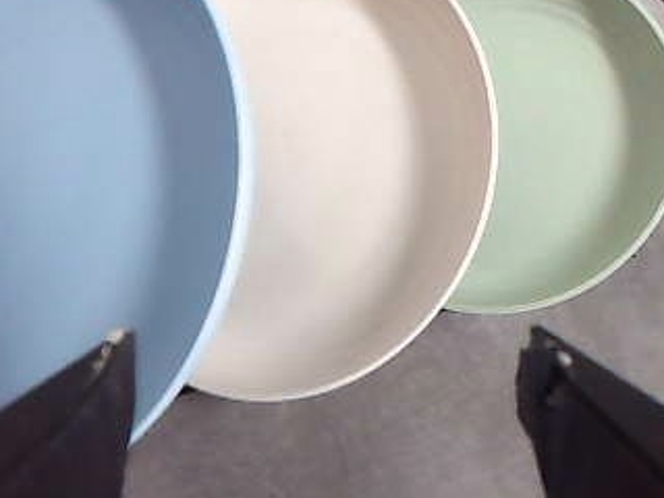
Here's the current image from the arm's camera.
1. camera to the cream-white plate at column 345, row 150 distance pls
397 millimeters or so.
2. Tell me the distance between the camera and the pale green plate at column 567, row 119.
About 511 millimeters from the camera.
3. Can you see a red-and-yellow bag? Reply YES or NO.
NO
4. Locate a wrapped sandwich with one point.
The camera can't see the wrapped sandwich from here.
